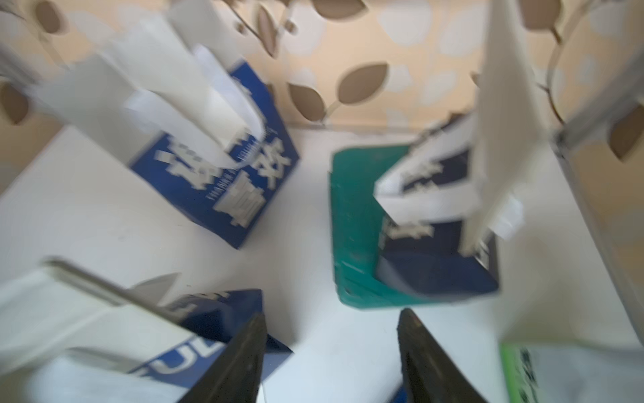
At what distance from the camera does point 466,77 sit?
41.7 cm

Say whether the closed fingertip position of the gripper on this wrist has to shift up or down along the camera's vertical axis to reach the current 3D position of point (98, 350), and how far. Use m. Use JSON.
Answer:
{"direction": "down", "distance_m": 0.036}

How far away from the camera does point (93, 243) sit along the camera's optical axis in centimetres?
40.3

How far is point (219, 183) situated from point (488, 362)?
41.1 centimetres

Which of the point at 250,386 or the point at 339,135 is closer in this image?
the point at 250,386

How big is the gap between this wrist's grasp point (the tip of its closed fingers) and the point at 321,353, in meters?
0.251

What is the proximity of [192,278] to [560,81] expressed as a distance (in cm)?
71.4

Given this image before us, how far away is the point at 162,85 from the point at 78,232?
1.221 ft

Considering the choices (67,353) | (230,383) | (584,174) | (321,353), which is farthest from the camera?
(584,174)

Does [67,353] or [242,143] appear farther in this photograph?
[242,143]

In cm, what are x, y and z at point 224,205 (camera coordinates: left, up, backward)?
(14.5, -1.1, -31.9)

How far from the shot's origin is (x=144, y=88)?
231mm

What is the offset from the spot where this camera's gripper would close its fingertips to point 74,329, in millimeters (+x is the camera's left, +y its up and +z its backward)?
(139, -17, -28)

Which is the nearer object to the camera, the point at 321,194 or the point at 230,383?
the point at 230,383

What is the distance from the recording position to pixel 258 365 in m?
0.088

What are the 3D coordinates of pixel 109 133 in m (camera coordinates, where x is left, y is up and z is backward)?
(0.207, 0.056, -0.213)

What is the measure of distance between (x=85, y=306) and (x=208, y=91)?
0.805 feet

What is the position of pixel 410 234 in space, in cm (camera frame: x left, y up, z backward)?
(-7.1, -3.0, -19.2)

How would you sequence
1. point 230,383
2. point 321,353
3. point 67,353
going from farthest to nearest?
point 321,353
point 67,353
point 230,383

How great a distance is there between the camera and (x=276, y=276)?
0.353 metres

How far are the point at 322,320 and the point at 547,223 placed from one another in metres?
0.390

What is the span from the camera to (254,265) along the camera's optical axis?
0.364 metres

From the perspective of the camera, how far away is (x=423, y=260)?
18.4 cm

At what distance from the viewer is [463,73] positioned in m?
0.411

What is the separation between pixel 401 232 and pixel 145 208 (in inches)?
18.77

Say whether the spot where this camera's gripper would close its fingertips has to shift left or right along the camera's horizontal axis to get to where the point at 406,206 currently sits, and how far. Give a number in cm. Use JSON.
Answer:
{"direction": "right", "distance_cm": 6.9}

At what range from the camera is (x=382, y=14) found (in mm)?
354
